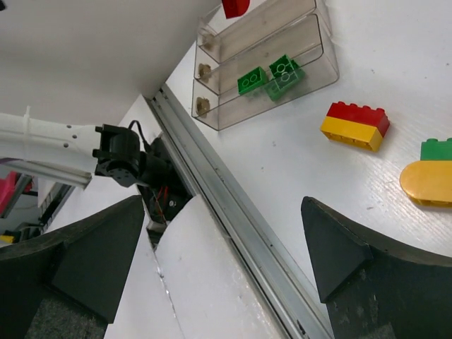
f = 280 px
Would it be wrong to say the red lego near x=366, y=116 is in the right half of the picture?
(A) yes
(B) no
B
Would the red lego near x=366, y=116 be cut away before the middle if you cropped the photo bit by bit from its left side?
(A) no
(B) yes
A
